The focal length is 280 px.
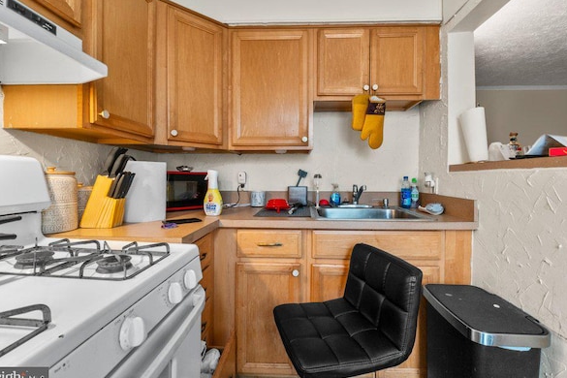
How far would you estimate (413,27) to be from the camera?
1712 mm

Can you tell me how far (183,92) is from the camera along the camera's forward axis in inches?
64.6

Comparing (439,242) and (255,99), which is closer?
(439,242)

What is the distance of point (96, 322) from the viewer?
50 centimetres

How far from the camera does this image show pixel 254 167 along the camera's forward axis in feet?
7.00

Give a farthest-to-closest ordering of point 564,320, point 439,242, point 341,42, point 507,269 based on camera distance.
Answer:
1. point 341,42
2. point 439,242
3. point 507,269
4. point 564,320

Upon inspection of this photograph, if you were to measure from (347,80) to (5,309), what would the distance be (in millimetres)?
1783

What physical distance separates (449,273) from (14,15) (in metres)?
1.89

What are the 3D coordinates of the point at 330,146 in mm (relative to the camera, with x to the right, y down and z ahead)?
(364, -322, 2097)

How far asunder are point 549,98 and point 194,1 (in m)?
4.01

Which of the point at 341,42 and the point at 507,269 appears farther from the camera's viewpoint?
the point at 341,42

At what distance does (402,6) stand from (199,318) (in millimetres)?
2054

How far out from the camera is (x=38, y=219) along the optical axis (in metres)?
1.05

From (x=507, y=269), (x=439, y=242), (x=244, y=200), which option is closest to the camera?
(x=507, y=269)

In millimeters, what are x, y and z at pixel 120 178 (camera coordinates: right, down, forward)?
(-736, -48, 1284)

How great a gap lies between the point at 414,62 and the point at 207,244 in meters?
1.65

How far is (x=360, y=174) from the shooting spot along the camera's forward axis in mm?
2088

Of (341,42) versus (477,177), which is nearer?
(477,177)

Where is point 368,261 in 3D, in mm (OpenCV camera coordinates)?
(358, 300, 1160)

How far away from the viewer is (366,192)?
2080 millimetres

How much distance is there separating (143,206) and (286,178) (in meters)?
1.01

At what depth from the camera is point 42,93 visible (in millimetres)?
1068

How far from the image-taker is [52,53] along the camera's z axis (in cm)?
89
